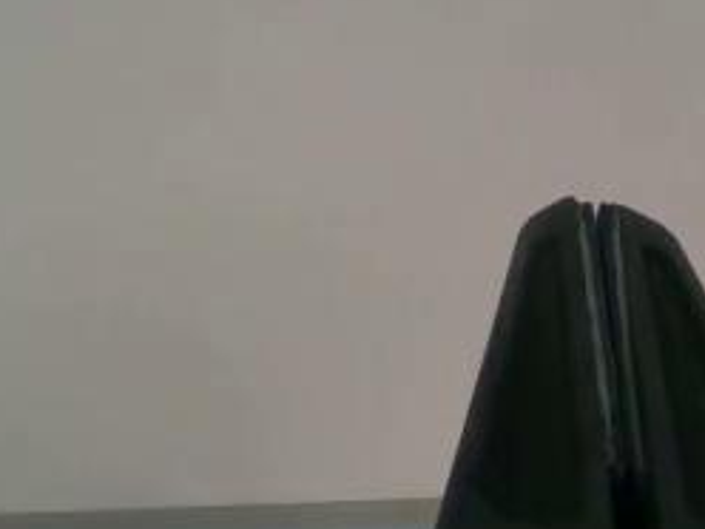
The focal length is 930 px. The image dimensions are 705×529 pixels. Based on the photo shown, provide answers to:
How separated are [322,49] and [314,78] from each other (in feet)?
0.07

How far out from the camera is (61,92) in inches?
17.75

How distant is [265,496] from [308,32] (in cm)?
23.8

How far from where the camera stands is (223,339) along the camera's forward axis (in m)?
0.36

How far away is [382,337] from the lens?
13.78 inches

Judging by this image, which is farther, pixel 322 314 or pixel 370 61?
pixel 370 61

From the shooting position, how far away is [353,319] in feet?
1.17

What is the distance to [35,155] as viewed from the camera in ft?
1.39

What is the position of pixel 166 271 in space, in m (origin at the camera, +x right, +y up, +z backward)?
(-0.069, -0.003, -0.379)

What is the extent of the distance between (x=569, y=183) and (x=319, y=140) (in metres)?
0.11

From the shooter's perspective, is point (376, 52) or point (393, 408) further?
point (376, 52)

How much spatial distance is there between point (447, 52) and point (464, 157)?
0.07 meters

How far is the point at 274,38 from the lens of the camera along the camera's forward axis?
464mm

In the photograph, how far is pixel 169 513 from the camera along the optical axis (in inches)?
12.81

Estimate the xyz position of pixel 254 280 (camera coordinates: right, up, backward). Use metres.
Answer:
(-0.036, -0.006, -0.372)

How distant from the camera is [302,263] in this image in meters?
0.38

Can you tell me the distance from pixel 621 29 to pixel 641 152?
86 millimetres

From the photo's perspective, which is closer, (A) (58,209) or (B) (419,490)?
(B) (419,490)

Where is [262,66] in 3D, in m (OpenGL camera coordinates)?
(-0.040, 0.092, -0.450)

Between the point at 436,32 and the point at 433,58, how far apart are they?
1.8cm

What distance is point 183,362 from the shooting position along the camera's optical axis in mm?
353
